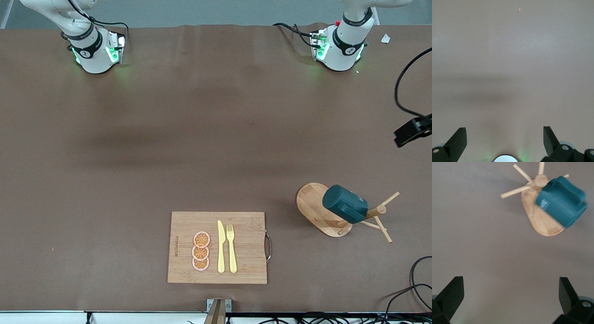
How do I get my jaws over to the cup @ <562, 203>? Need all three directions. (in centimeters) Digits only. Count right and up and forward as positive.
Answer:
[+9.6, +9.3, +18.6]
